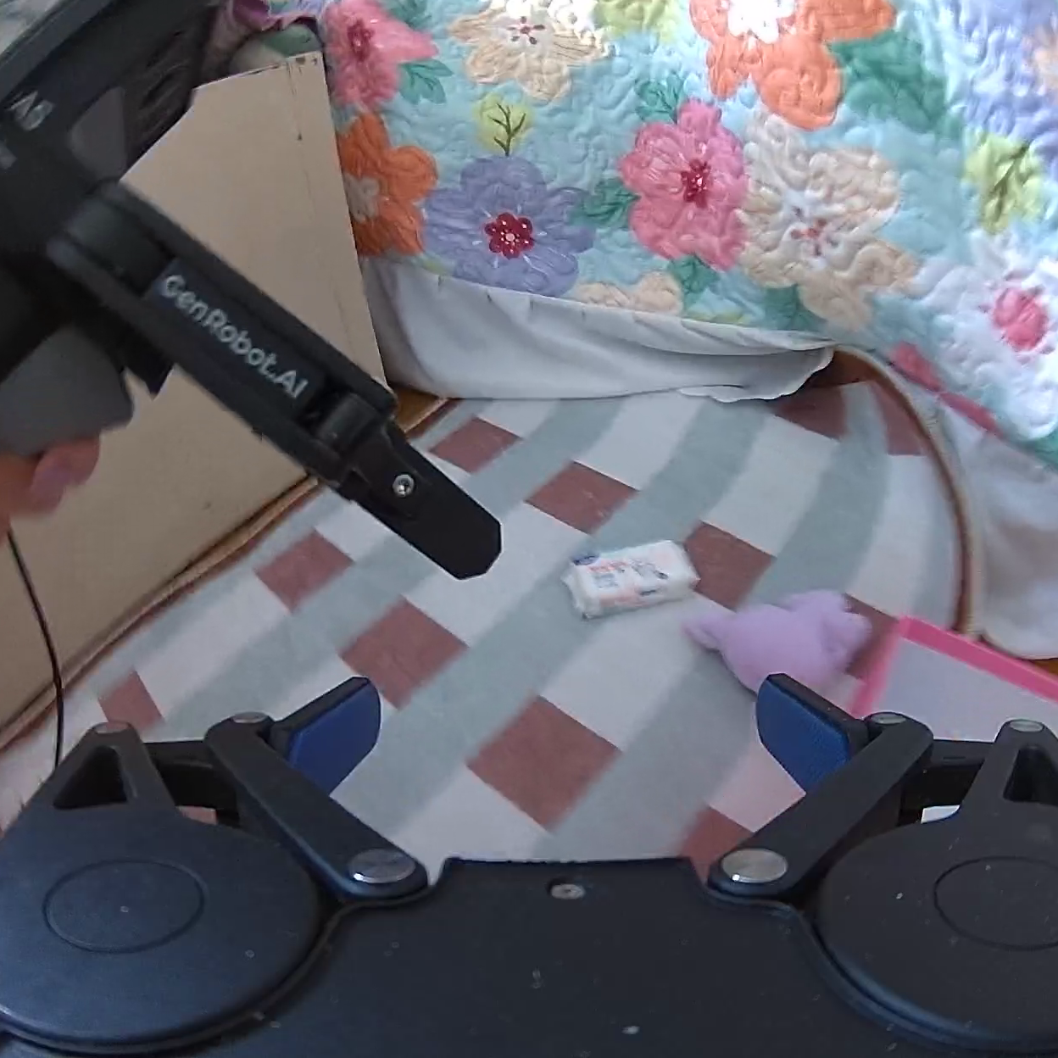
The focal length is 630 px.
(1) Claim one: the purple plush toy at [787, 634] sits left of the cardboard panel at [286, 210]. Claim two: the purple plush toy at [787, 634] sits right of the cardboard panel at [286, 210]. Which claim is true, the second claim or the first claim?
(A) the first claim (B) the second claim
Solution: B
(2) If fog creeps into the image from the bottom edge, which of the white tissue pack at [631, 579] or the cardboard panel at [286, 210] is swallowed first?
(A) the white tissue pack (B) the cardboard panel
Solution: A
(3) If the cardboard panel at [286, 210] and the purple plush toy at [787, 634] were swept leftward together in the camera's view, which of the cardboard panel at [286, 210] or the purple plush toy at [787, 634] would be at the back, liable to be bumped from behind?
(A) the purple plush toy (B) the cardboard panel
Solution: A
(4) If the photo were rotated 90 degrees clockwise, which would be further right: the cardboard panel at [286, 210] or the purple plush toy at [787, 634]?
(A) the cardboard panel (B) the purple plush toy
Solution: A
